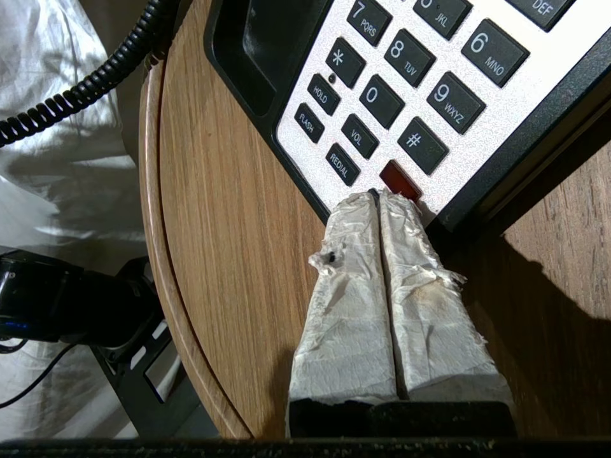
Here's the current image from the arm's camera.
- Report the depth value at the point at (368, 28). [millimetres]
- 127 millimetres.
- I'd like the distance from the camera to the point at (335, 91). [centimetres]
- 14.3 centimetres.
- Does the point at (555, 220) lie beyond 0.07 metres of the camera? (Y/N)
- Y.
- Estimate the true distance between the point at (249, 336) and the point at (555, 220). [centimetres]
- 18.1 centimetres.
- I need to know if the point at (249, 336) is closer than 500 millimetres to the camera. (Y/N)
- Y.
